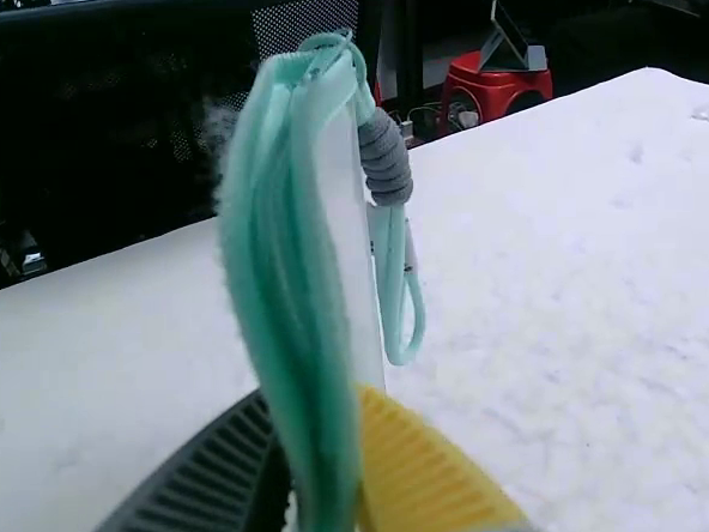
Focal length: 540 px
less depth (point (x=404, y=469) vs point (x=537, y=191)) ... point (x=404, y=469)
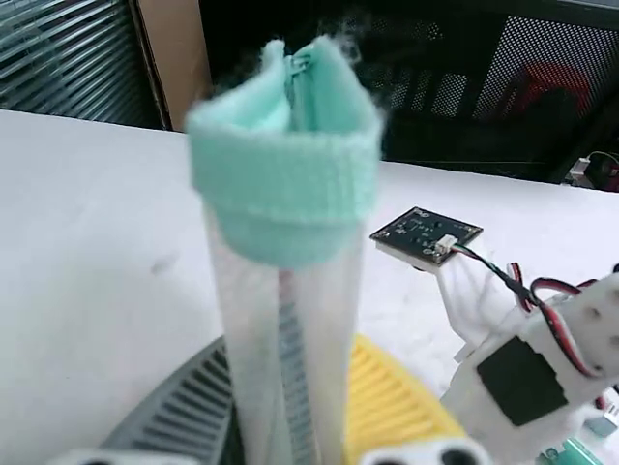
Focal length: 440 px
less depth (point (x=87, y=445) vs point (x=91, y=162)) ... point (x=87, y=445)
